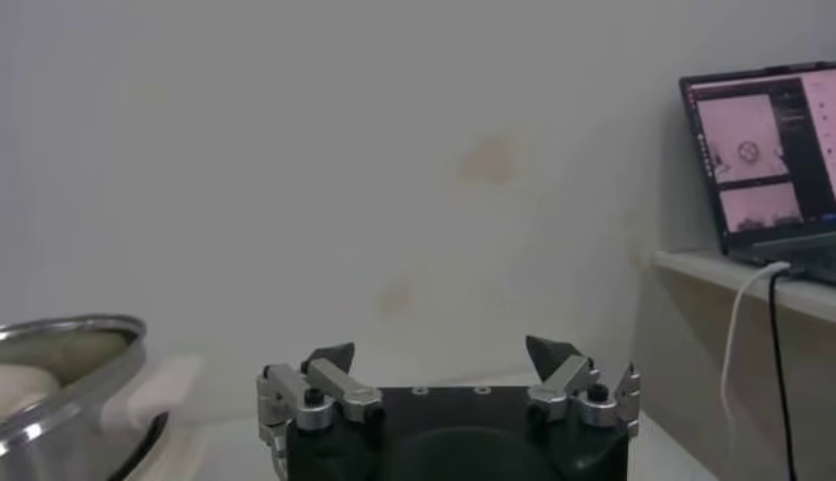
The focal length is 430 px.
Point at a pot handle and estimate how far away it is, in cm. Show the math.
Position in the image: (154, 392)
Endpoints: (100, 424), (203, 360)
Span in pixels = √((203 − 100)² + (424 − 360)²) = 121 px
Actual span ≈ 8.8 cm
Depth = focal length × actual span / span in pixels = 430 × 8.8 / 121 = 31.3 cm
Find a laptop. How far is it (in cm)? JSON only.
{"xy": [762, 113], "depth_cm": 61.0}
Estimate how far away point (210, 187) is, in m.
0.564
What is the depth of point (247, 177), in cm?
56.8
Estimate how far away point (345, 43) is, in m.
0.558
